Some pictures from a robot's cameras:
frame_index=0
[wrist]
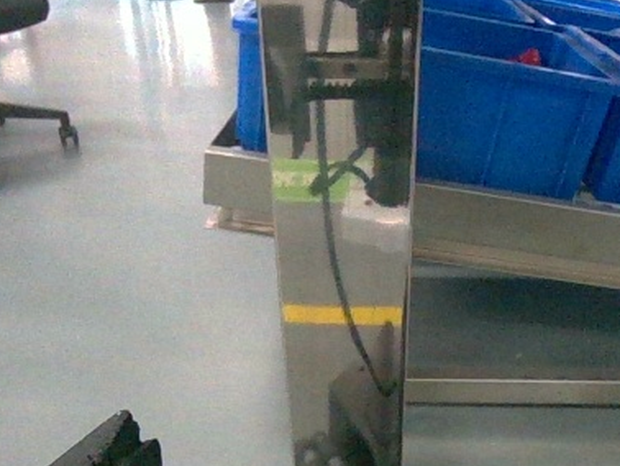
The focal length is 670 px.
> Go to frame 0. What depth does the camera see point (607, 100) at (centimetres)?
78.7 cm
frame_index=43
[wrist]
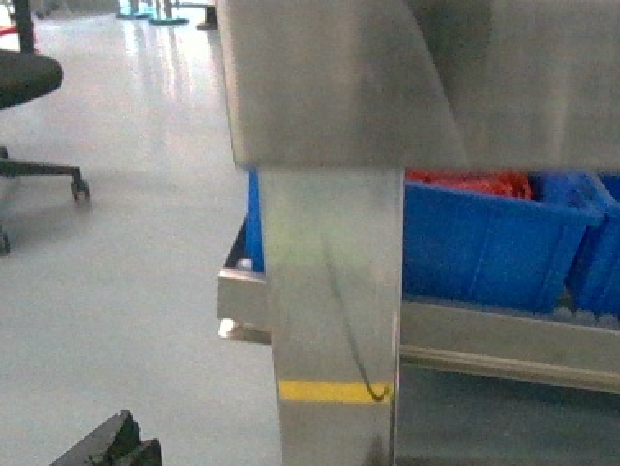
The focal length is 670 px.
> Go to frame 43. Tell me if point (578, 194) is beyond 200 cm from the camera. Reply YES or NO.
NO
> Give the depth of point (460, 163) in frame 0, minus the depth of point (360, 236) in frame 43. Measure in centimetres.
64.3 cm
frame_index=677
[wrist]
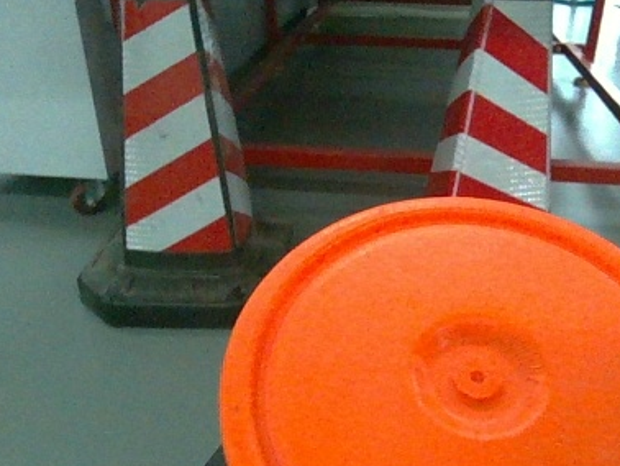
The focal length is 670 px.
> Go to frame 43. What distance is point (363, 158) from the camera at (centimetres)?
16.0 cm
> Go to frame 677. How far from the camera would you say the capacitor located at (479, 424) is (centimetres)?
6.1 cm
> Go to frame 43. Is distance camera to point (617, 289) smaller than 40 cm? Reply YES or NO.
NO
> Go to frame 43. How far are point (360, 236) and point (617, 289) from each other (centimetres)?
83.2 cm
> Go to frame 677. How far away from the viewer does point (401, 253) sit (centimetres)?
6.7 cm
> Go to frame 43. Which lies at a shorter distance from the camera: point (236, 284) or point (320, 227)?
point (320, 227)
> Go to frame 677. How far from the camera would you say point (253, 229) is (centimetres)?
129.4 cm
